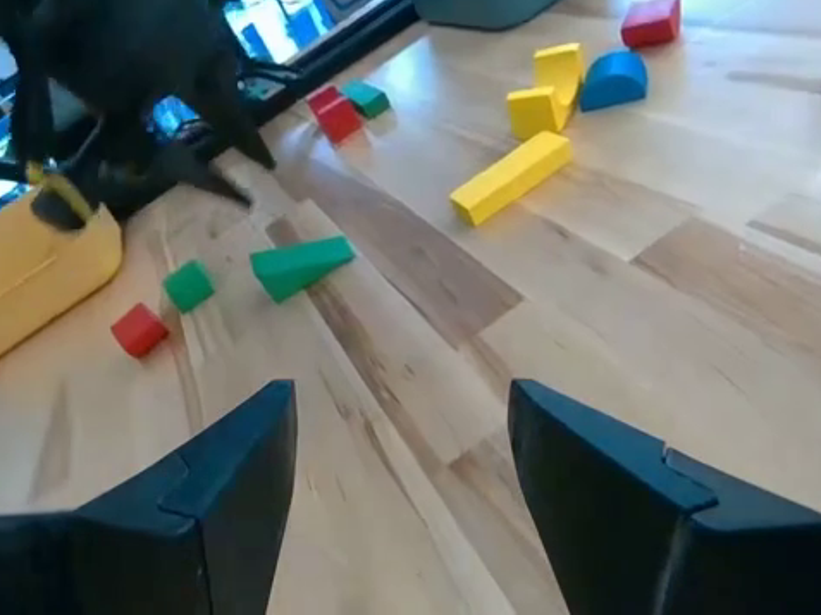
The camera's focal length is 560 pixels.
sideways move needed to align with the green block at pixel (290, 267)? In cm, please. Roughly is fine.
left: 5 cm
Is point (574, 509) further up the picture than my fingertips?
no
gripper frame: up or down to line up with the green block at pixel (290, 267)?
down
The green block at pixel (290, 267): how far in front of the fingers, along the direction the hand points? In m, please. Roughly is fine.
0.25 m
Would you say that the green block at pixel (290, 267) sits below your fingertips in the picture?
no
